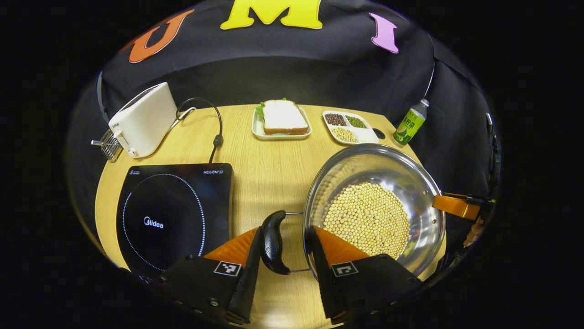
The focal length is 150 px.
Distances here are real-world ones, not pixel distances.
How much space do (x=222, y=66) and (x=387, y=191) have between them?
2.072 feet

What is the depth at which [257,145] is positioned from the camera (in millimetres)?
332

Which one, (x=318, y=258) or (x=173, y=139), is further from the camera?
(x=173, y=139)

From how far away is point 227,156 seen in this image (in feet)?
0.992

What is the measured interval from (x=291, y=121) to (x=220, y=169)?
217 millimetres

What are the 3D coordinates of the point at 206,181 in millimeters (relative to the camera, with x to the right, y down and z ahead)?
(-137, 26, 209)

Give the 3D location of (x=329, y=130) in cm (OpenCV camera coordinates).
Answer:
(10.9, -11.9, 39.2)

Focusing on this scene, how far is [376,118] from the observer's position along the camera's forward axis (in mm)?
493

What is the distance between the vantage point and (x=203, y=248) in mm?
143

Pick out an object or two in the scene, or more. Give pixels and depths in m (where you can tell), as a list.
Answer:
- sandwich plate [281, 121]: 0.344 m
- black induction cooktop [169, 215]
- black side handle [272, 242]: 0.119 m
- white toaster [139, 119]
- green bottle [409, 123]: 0.313 m

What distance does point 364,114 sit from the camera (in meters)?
0.494

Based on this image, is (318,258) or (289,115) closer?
(318,258)

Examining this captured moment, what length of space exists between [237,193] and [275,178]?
0.079 m

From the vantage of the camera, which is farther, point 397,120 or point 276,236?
point 397,120

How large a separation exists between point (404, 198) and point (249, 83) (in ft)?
1.982

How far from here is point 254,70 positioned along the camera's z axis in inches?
15.51

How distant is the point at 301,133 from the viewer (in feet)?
1.161

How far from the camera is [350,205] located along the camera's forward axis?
0.216m
